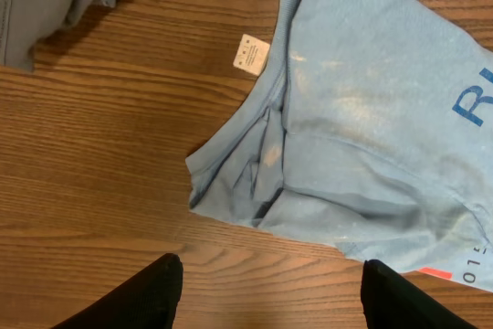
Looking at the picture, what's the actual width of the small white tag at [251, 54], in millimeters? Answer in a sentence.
Side to side, the width of the small white tag at [251, 54] is about 24 millimeters.
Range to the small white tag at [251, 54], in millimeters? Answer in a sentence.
From the lens, the small white tag at [251, 54] is about 240 millimeters away.
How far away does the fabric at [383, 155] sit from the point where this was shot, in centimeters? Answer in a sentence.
The fabric at [383, 155] lies at roughly 26.5 centimeters from the camera.
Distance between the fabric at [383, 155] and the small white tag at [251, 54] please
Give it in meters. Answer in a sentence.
The Euclidean distance from the fabric at [383, 155] to the small white tag at [251, 54] measures 0.144 meters.
